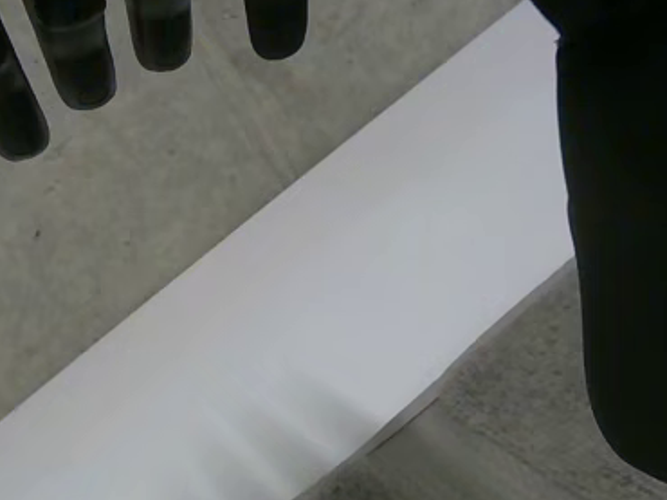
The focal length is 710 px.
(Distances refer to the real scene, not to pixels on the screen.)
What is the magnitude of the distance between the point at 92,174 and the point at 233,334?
0.726 feet

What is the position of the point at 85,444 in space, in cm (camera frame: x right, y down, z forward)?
(-15.9, 12.4, 43.6)

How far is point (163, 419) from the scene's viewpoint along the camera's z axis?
40.6cm

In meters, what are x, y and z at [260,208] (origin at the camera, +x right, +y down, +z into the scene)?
(-0.068, -0.037, 0.657)

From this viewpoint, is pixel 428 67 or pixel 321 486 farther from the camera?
pixel 428 67

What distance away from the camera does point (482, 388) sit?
28.0cm

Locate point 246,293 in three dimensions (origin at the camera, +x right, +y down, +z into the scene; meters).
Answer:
(-0.062, 0.031, 0.501)

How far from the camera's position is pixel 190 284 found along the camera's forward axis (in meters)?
0.584

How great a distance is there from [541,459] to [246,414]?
173 mm

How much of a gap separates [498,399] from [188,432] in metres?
0.183

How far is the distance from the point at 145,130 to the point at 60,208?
0.314 feet

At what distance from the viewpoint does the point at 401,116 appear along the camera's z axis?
2.139ft

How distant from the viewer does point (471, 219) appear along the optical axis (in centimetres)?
40.6

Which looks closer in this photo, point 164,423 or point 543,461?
point 543,461

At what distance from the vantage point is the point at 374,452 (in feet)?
0.926

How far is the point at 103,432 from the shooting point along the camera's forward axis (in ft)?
1.432

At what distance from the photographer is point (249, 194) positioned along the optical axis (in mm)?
651

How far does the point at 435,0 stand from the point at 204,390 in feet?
1.577

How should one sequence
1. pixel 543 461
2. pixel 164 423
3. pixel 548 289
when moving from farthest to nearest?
1. pixel 164 423
2. pixel 548 289
3. pixel 543 461

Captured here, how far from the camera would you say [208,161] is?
630 millimetres

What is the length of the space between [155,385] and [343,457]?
0.671 ft

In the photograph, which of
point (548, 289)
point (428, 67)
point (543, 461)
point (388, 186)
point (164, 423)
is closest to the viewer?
point (543, 461)

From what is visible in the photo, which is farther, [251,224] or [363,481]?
[251,224]
